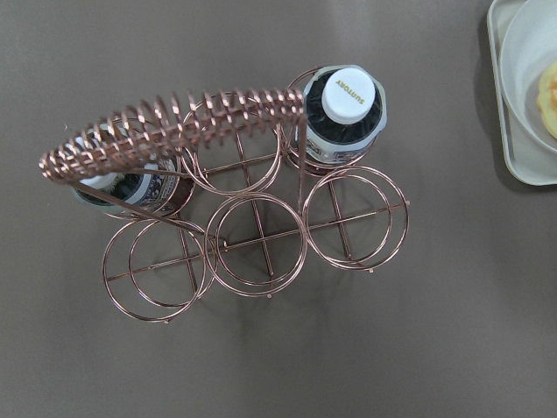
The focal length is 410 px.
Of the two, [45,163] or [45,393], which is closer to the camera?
[45,163]

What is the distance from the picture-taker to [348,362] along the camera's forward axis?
43.8 cm

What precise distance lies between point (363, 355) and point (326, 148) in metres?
0.263

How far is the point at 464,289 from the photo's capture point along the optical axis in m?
0.440

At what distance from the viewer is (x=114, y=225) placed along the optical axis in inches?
17.68

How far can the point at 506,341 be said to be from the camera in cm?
43.7

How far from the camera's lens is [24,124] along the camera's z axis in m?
0.456

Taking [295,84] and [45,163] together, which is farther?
[295,84]

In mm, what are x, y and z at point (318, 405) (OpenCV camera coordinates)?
(43, 211, 436)

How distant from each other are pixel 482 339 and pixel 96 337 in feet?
1.373

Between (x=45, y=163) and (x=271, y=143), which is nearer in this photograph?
(x=45, y=163)

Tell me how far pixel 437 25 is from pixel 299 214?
0.263 meters

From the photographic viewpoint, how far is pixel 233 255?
0.447m

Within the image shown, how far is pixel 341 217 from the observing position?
1.465ft

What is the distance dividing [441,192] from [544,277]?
0.144m

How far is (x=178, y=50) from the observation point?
45.8 cm

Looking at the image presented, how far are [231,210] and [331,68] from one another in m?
0.222

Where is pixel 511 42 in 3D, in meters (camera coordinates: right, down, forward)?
(0.252, -0.180, 0.438)

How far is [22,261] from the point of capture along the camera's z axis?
0.448m

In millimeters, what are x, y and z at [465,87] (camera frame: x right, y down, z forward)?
(207, -135, 451)

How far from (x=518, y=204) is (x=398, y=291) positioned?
0.162 metres
